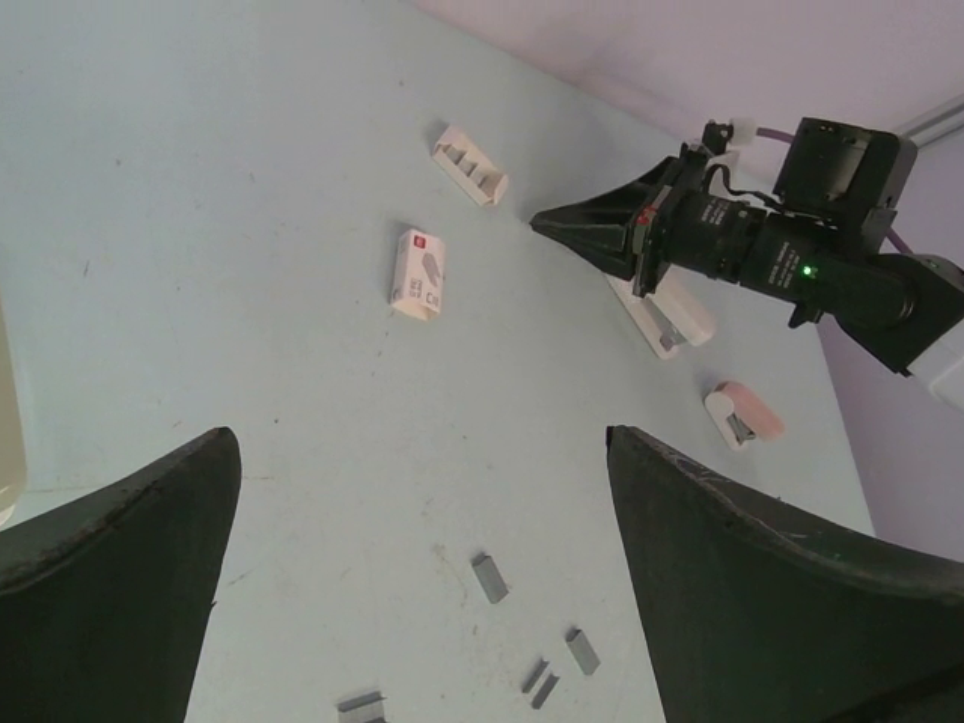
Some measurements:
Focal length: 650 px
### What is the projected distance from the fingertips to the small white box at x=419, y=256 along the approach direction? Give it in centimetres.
about 24.6 centimetres

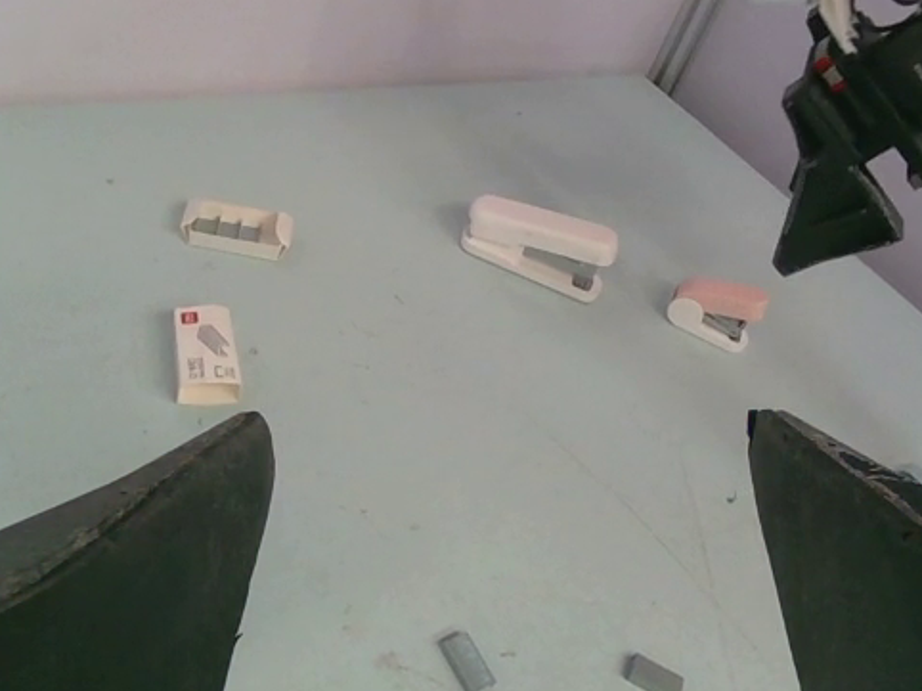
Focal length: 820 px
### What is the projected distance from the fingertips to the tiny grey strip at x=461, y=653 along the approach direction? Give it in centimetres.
about 4.2 centimetres

